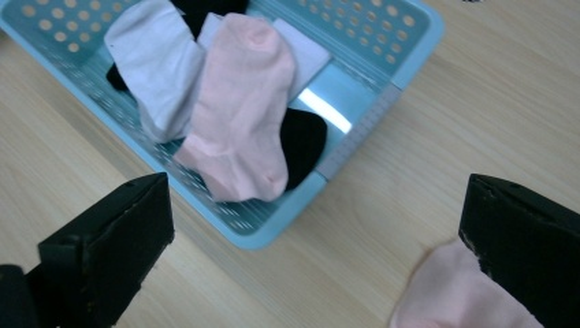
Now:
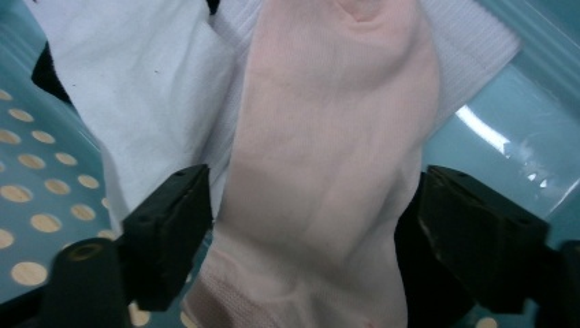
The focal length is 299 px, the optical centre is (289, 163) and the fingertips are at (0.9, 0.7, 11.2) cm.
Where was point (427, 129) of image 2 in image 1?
[287, 84]
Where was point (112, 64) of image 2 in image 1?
[148, 66]
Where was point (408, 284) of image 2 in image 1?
[287, 158]
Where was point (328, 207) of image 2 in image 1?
[242, 111]
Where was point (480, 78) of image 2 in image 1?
[315, 67]
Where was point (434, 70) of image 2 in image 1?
[291, 63]
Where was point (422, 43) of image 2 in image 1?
[284, 51]
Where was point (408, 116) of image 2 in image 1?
[278, 78]
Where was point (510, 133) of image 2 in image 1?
[334, 92]
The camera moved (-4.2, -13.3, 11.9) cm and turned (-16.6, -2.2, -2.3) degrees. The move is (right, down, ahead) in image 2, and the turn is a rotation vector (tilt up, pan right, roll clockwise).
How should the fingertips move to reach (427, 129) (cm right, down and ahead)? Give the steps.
In image 1: (287, 84)
Lens distortion: small
Without the rotation = (287, 84) rotated by (16.6, 2.2, 2.3) degrees = (305, -19)
Parallax in y = -19 - 129 = -148 px
Pixels from centre = -19 - 163 = -182 px
Depth = (focal length * move down - pixels from centre * move ahead) / parallax = (299 * (-13.3) - (-182) * 11.9) / (-148) = (-3976.7 - (-2165.8)) / (-148) = -1810.9 / (-148) = 12.2 cm
Right of the camera = (x - centre x) * depth / focal length = (427 - 289) * 12.2 / 299 = 5.6 cm
Down from the camera = (y - centre y) * depth / focal length = (129 - 163) * 12.2 / 299 = -1.4 cm
Offset = (right, down, depth) - fingertips = (5.6, -1.4, 12.2) - (0.9, 0.7, 11.2) = (4.7, -2.1, 1.0) cm
Between the fingers? no
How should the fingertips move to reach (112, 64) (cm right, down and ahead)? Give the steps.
In image 1: (148, 66)
Lens distortion: small
Without the rotation = (148, 66) rotated by (16.6, 2.2, 2.3) degrees = (148, -47)
Parallax in y = -47 - 64 = -111 px
Pixels from centre = -47 - 163 = -210 px
Depth = (focal length * move down - pixels from centre * move ahead) / parallax = (299 * (-13.3) - (-210) * 11.9) / (-111) = (-3976.7 - (-2499)) / (-111) = -1477.7 / (-111) = 13.3 cm
Right of the camera: about -8.0 cm
Down from the camera: about -4.5 cm
Offset = (right, down, depth) - fingertips = (-8.0, -4.5, 13.3) - (0.9, 0.7, 11.2) = (-8.9, -5.2, 2.1) cm
Between the fingers? no
